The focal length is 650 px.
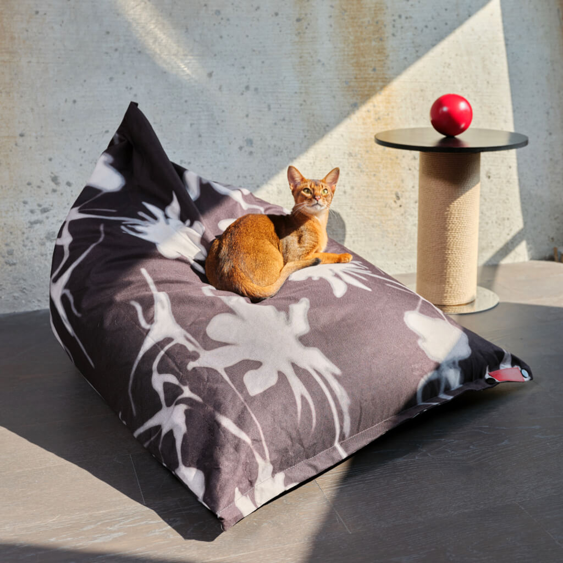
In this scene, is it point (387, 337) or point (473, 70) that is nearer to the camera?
point (387, 337)

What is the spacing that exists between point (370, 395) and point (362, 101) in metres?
2.03

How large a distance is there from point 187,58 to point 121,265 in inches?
58.4

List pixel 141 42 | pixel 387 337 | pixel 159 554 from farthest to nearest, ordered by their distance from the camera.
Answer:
pixel 141 42 > pixel 387 337 > pixel 159 554

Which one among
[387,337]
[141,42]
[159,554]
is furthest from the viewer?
[141,42]

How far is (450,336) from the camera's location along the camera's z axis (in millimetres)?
2098

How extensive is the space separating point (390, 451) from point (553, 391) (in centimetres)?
71

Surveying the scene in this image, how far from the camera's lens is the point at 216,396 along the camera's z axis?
1.72m

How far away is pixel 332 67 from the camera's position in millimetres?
3336

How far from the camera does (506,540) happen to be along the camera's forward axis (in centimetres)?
156

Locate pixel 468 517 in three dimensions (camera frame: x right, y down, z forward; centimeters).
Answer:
(47, 60, 164)

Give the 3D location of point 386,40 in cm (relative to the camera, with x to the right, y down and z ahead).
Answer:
(54, -125, 337)

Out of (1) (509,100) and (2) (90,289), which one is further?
(1) (509,100)

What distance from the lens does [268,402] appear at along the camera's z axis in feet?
5.68

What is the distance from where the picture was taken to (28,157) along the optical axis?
10.1 ft

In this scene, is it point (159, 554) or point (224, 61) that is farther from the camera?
point (224, 61)

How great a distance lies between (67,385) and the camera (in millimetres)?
2389

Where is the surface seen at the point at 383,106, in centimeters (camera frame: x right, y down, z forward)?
(54, -93, 345)

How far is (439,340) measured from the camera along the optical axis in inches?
81.3

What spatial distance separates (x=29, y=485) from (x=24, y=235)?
1.66 metres

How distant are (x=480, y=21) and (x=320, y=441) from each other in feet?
8.76

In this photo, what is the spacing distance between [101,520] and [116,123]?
6.79 ft

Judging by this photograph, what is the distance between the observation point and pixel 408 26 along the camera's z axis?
338cm
